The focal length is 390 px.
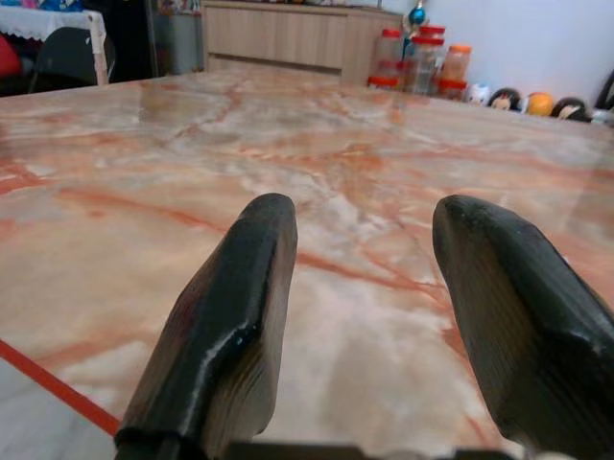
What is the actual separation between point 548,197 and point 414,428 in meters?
0.33

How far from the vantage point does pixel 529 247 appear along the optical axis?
0.07 meters

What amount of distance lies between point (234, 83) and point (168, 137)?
0.48 meters

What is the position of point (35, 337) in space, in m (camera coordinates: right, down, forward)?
(-0.126, 0.052, 0.176)

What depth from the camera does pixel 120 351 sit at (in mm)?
173

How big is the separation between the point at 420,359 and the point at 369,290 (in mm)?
54

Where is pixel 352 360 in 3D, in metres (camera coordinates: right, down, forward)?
(0.021, 0.062, 0.176)

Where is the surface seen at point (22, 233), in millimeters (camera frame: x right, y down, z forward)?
(-188, 6, 252)

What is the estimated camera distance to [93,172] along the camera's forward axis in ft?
1.15

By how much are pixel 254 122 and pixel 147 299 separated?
16.24 inches

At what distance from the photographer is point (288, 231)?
0.272 feet

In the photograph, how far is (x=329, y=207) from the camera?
1.048ft

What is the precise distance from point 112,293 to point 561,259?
20.8 centimetres

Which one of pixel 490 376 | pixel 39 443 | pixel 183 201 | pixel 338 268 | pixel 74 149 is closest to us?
pixel 490 376

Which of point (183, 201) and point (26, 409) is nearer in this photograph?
point (26, 409)

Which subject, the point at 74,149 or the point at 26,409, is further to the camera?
the point at 74,149

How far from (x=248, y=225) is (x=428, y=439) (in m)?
0.12

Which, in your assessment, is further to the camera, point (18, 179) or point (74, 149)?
point (74, 149)

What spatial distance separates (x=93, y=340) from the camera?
0.18 metres

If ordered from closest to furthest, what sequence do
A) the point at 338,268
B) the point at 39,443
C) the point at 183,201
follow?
the point at 39,443 < the point at 338,268 < the point at 183,201

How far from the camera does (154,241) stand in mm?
253

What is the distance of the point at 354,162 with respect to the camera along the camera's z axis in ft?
1.42

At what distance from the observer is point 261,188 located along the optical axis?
343 mm
